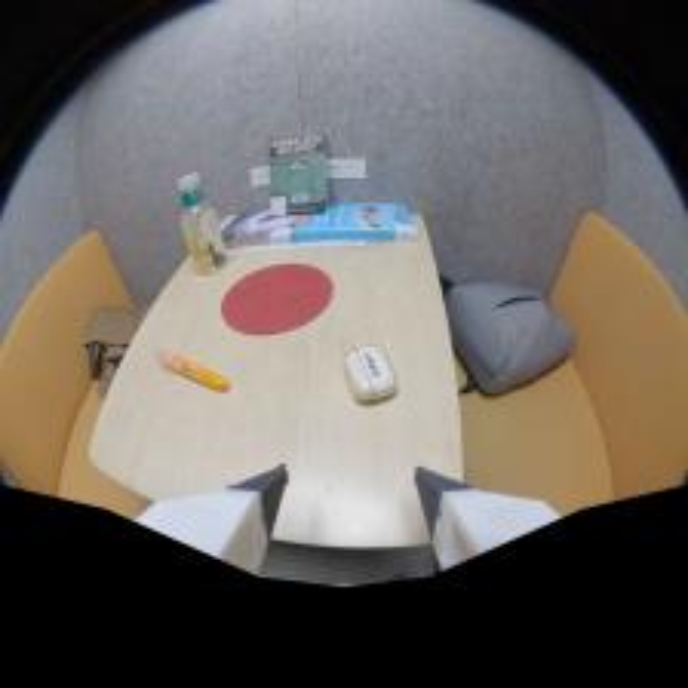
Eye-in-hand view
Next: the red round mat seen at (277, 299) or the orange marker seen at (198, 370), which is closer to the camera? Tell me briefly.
Closer: the orange marker
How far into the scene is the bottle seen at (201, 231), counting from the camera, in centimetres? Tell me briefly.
Close to 39.5 cm.
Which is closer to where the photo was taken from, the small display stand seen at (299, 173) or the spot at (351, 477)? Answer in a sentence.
I'd say the spot at (351, 477).
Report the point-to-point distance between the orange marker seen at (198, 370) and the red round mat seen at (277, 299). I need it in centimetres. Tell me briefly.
Close to 15.8 cm.
